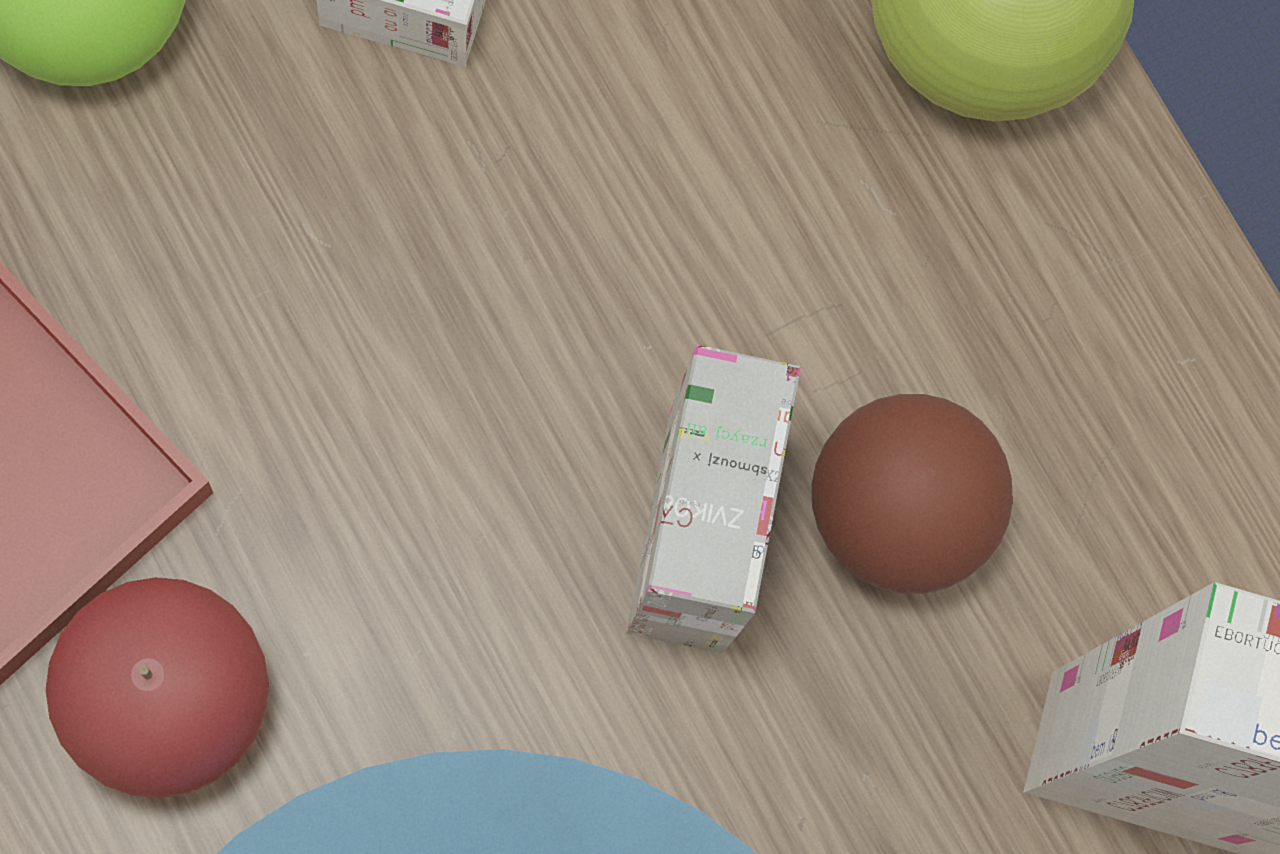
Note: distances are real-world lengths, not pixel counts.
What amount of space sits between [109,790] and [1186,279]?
35.0 cm

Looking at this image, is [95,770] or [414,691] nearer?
[95,770]

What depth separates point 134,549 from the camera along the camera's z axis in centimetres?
74.8

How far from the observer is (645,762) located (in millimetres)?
762

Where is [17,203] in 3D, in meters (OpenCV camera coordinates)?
(-0.182, -0.065, 0.783)

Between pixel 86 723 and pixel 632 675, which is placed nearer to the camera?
pixel 86 723

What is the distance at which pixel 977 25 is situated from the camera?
0.750 m

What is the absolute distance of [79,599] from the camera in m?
0.744

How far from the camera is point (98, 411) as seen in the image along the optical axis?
0.768 meters

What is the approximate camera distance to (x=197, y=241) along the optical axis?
785 millimetres

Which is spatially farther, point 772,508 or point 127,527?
point 127,527

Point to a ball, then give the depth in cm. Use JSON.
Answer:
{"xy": [912, 493], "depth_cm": 72.7}

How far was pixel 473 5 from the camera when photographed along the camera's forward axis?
771mm

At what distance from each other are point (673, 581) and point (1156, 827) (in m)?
0.172

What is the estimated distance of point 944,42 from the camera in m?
0.757

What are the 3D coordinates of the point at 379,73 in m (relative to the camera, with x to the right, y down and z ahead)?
(-0.078, -0.106, 0.800)

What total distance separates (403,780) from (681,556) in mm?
108

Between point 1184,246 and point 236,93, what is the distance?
28.8cm
